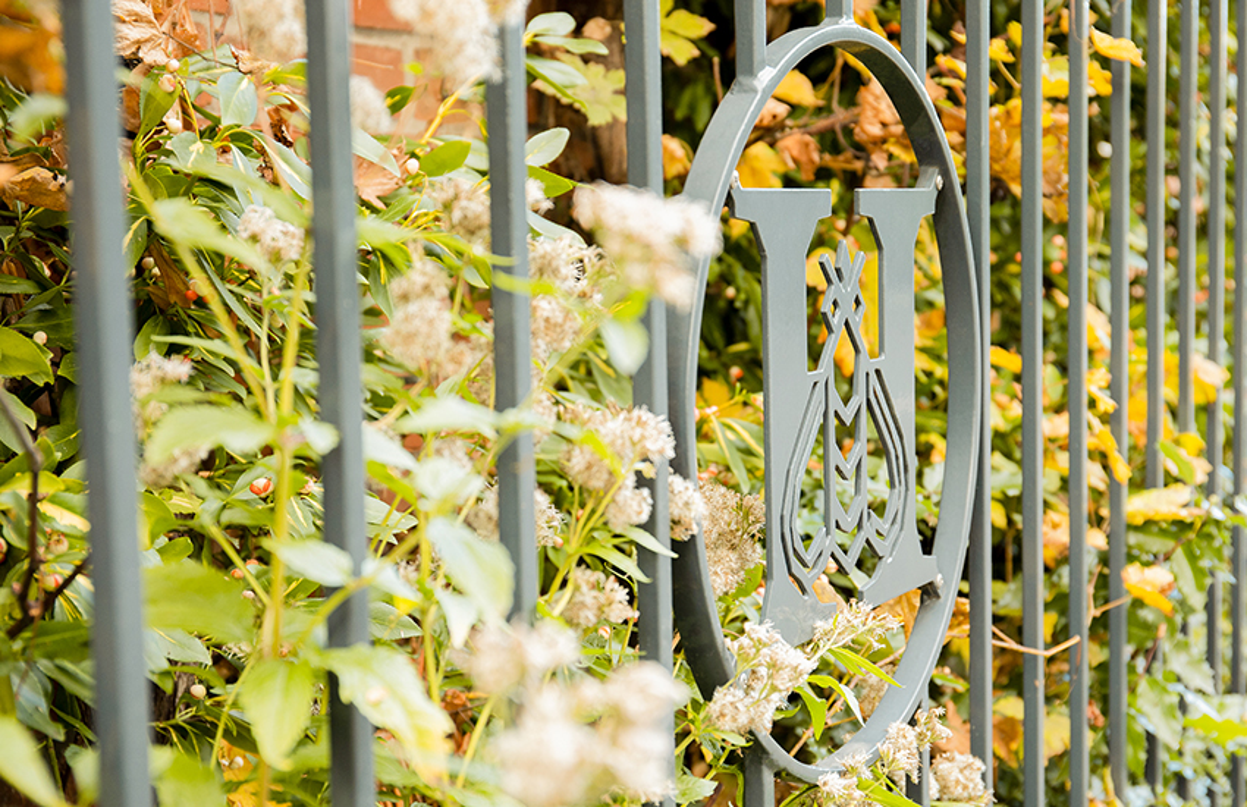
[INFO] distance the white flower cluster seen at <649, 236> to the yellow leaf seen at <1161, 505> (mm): 1257
